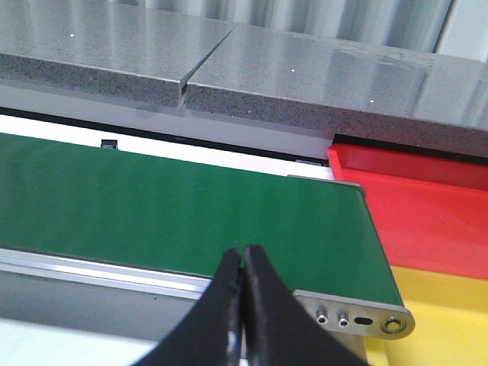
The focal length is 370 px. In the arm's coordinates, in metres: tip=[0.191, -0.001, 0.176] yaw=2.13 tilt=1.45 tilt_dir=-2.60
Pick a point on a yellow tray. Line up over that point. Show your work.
Yellow tray: at (450, 305)
Going straight down, the gripper lands: below the picture
Gap right in the picture ~ 0.197 m
Gap up in the picture ~ 0.158 m
Picture right, in the arm's axes = (cos(yaw), sin(yaw)) = (cos(2.13), sin(2.13)) = (-0.531, 0.848)
Picture up, in the arm's axes = (-sin(yaw), cos(yaw)) = (-0.848, -0.531)
Move = gap right * picture right + gap up * picture up = 0.197 * (-0.531, 0.848) + 0.158 * (-0.848, -0.531) = (-0.239, 0.083) m
Goal = tip + move = (0.191, -0.001) + (-0.239, 0.083) = (-0.048, 0.082) m
Length of the move = sqrt((-0.239)**2 + 0.083**2) = 0.253 m
Lined up to begin with (within 0.02 m)? 0.253 >= 0.02, so no
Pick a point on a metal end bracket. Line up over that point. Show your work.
Metal end bracket: at (359, 316)
Going straight down, the gripper lands: below the picture
Gap right in the picture ~ 0.082 m
Gap up in the picture ~ 0.086 m
Picture right, in the arm's axes = (cos(yaw), sin(yaw)) = (cos(2.13), sin(2.13)) = (-0.531, 0.848)
Picture up, in the arm's axes = (-sin(yaw), cos(yaw)) = (-0.848, -0.531)
Move = gap right * picture right + gap up * picture up = 0.082 * (-0.531, 0.848) + 0.086 * (-0.848, -0.531) = (-0.116, 0.024) m
Goal = tip + move = (0.191, -0.001) + (-0.116, 0.024) = (0.075, 0.023) m
Length of the move = sqrt((-0.116)**2 + 0.024**2) = 0.118 m
Lined up to begin with (within 0.02 m)? 0.118 >= 0.02, so no
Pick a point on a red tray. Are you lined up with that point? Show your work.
Red tray: at (427, 206)
Going straight down, the gripper lands: below the picture
Gap right in the picture ~ 0.252 m
Gap up in the picture ~ 0.328 m
Picture right, in the arm's axes = (cos(yaw), sin(yaw)) = (cos(2.13), sin(2.13)) = (-0.531, 0.848)
Picture up, in the arm's axes = (-sin(yaw), cos(yaw)) = (-0.848, -0.531)
Move = gap right * picture right + gap up * picture up = 0.252 * (-0.531, 0.848) + 0.328 * (-0.848, -0.531) = (-0.412, 0.040) m
Goal = tip + move = (0.191, -0.001) + (-0.412, 0.040) = (-0.221, 0.039) m
Length of the move = sqrt((-0.412)**2 + 0.040**2) = 0.414 m
Lined up (within 0.02 m)? 0.414 >= 0.02, so no
